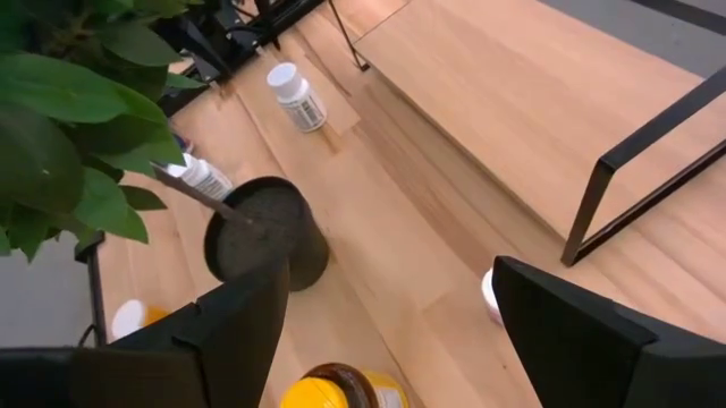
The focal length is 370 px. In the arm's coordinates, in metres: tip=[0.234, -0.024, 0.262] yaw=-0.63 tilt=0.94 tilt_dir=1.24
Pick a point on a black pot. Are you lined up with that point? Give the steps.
Black pot: pixel (262, 231)
Going straight down, the gripper lands at: (486, 369)
Offset right in the picture ≈ -0.196 m
Offset up in the picture ≈ 0.130 m
Picture right, in the arm's axes = (cos(yaw), sin(yaw)) = (cos(-0.63), sin(-0.63)) = (0.808, -0.589)
Picture up, in the arm's axes = (-sin(yaw), cos(yaw)) = (0.589, 0.808)
Move = offset right × picture right + offset up × picture up = -0.196 × (0.808, -0.589) + 0.130 × (0.589, 0.808) = (-0.082, 0.220) m
Goal = tip + move = (0.234, -0.024) + (-0.082, 0.220) = (0.152, 0.196) m
Length of the move = √((-0.082)² + 0.220²) = 0.235 m
Lined up (within 0.02 m)? 0.235 ≥ 0.02, so no
